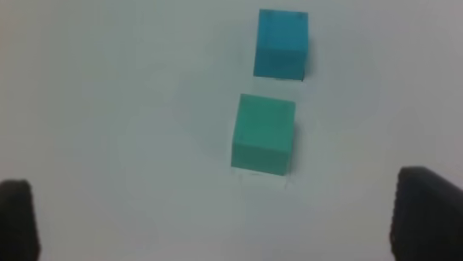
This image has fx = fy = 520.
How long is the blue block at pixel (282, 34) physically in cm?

around 5.4 cm

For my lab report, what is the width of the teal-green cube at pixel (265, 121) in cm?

I'd estimate 4.0 cm.

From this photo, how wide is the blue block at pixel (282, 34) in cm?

3.8 cm or so.

